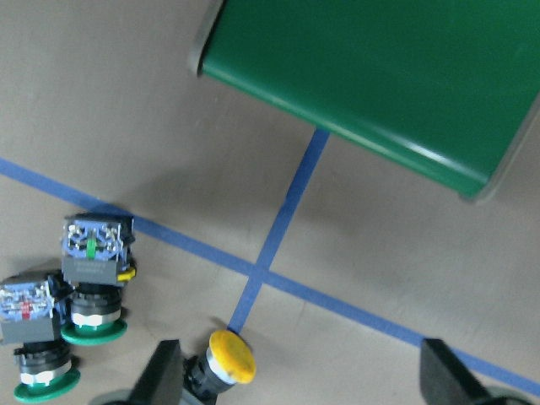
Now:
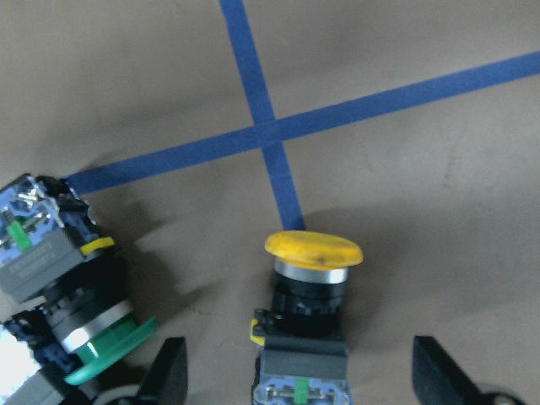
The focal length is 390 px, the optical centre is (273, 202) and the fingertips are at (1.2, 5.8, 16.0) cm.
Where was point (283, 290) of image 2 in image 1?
[201, 368]
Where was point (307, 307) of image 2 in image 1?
[207, 385]
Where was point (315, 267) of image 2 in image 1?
[224, 374]
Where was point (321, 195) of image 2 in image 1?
[260, 323]
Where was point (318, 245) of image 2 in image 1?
[235, 360]
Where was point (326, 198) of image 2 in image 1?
[262, 327]
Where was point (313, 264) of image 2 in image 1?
[224, 372]
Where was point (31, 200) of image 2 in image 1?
[110, 234]
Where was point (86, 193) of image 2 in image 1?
[138, 231]
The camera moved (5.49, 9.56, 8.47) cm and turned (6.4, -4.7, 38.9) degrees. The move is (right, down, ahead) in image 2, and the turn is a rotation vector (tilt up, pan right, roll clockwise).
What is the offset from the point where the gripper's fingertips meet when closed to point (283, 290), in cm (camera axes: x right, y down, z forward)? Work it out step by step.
In image 1: (201, 368)
Lens distortion: small
Corrected for the turn = (201, 368) rotated by (-6.4, 4.7, -38.9) degrees = (370, 418)
Parallax in y = 418 - 290 = 128 px
Pixels from centre = 418 - 202 = 216 px
Depth = (focal length * move down - pixels from centre * move ahead) / parallax = (390 * 9.56 - 216 * 8.47) / 128 = (3728.4 - 1829.52) / 128 = 1898.88 / 128 = 14.8 cm
Right of the camera = (x - centre x) * depth / focal length = (283 - 273) * 14.8 / 390 = 0.4 cm
Down from the camera = (y - centre y) * depth / focal length = (290 - 202) * 14.8 / 390 = 3.3 cm
From the fingertips = (right, down, depth) - fingertips = (0.4, 3.3, 14.8) - (1.2, 5.8, 16.0) = (-0.8, -2.5, -1.2) cm
If I closed now, would that point be between the fingertips? no
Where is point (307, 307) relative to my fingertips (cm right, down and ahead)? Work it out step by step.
In image 1: (207, 385)
Lens distortion: small
Corrected for the turn = (207, 385) rotated by (-6.4, 4.7, -38.9) degrees = (386, 429)
Parallax in y = 429 - 307 = 122 px
Pixels from centre = 429 - 202 = 227 px
Depth = (focal length * move down - pixels from centre * move ahead) / parallax = (390 * 9.56 - 227 * 8.47) / 122 = (3728.4 - 1922.69) / 122 = 1805.71 / 122 = 14.8 cm
Right of the camera = (x - centre x) * depth / focal length = (307 - 273) * 14.8 / 390 = 1.3 cm
Down from the camera = (y - centre y) * depth / focal length = (307 - 202) * 14.8 / 390 = 4.0 cm
From the fingertips = (right, down, depth) - fingertips = (1.3, 4.0, 14.8) - (1.2, 5.8, 16.0) = (0.1, -1.8, -1.2) cm
If I closed now, would that point be between the fingertips? no
